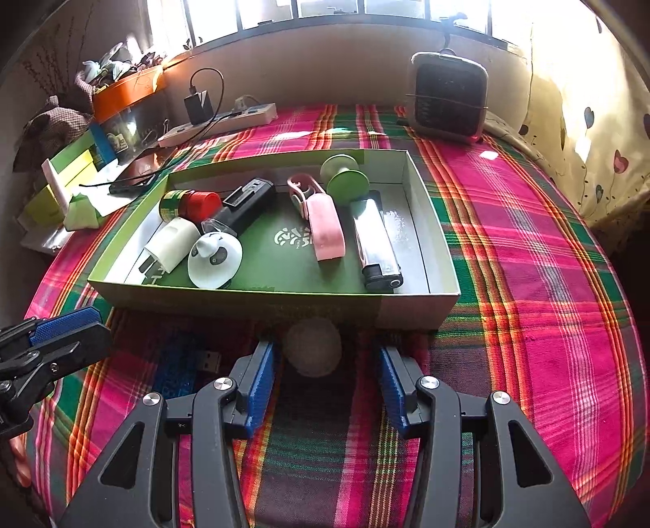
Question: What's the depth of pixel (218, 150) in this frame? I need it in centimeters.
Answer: about 30.8 centimeters

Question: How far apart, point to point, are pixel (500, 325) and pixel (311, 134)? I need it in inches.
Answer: about 12.9 inches

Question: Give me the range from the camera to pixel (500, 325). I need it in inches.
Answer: about 4.7 inches

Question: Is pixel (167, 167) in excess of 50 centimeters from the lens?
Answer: nope

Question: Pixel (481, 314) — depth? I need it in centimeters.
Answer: about 12.8 centimeters

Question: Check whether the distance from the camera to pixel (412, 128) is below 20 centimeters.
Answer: nope

